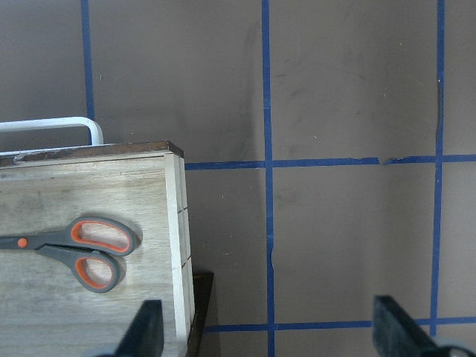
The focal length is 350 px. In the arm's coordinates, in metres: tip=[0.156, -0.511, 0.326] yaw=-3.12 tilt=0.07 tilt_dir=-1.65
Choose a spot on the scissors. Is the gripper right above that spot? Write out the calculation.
Scissors: pixel (82, 245)
Where the gripper would land: (248, 212)
Gap right in the picture ≈ -0.177 m
Gap up in the picture ≈ -0.014 m
Picture right, in the arm's axes = (cos(yaw), sin(yaw)) = (cos(-3.12), sin(-3.12)) = (-1.000, -0.022)
Picture up, in the arm's axes = (-sin(yaw), cos(yaw)) = (0.022, -1.000)
Move = gap right × picture right + gap up × picture up = -0.177 × (-1.000, -0.022) + (-0.014) × (0.022, -1.000) = (0.177, 0.018) m
Goal = tip + move = (0.156, -0.511) + (0.177, 0.018) = (0.333, -0.493) m
Length of the move = √(0.177² + 0.018²) = 0.178 m
Lined up (within 0.02 m)? 0.178 ≥ 0.02, so no
